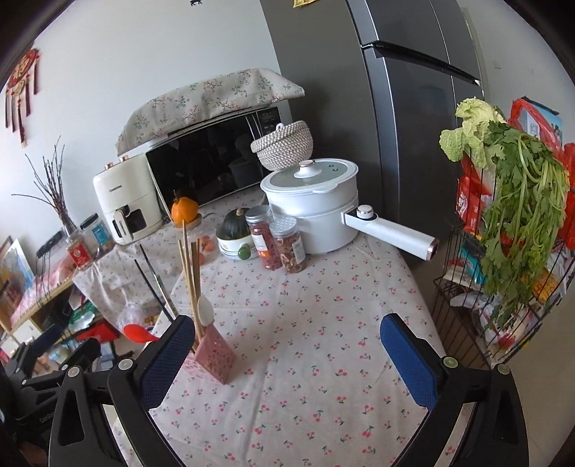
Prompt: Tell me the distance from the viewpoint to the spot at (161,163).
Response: It's about 55 centimetres away.

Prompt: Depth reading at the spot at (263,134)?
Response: It's about 63 centimetres away.

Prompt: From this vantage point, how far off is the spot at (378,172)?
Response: Maybe 60 centimetres.

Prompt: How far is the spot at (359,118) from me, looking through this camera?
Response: Approximately 55 centimetres.

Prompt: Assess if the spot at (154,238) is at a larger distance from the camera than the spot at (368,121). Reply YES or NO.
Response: YES

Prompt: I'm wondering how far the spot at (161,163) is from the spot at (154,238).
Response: Somewhere around 27 centimetres.

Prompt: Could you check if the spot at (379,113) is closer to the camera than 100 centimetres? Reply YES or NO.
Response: YES

